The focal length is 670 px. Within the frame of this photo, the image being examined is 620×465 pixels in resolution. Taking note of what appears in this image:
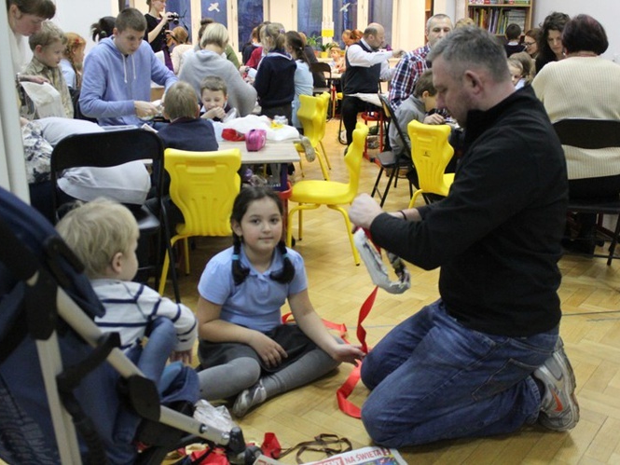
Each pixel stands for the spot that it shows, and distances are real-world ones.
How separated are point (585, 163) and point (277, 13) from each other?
8754 millimetres

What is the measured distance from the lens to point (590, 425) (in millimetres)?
2230

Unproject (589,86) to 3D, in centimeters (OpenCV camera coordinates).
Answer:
(143, -75, 340)

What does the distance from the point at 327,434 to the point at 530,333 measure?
0.72 metres

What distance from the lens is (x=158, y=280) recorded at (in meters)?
3.31

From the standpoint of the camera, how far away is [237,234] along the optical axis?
2.43 m

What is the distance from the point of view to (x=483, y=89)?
1.89m

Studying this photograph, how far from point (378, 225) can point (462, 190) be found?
269 millimetres

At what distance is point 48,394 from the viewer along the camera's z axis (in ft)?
3.87

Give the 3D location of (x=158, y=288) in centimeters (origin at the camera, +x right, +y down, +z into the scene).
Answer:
(-74, 27, 324)

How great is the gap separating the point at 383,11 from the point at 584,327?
959 cm

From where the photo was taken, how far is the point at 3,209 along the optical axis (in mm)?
1085

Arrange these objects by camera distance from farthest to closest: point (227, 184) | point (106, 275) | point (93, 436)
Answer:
1. point (227, 184)
2. point (106, 275)
3. point (93, 436)

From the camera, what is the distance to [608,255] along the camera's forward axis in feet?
12.1

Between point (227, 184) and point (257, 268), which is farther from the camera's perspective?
point (227, 184)

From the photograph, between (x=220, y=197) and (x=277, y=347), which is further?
(x=220, y=197)

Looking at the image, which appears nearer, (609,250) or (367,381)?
(367,381)

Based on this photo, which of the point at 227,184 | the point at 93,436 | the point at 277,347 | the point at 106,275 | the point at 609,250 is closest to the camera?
the point at 93,436

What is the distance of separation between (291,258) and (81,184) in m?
1.01

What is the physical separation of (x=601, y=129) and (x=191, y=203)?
1.98m

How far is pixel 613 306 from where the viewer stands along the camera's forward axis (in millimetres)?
3217

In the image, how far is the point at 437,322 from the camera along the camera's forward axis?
7.05ft

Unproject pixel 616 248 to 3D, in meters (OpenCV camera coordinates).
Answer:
(1.90, 0.10, 4.14)
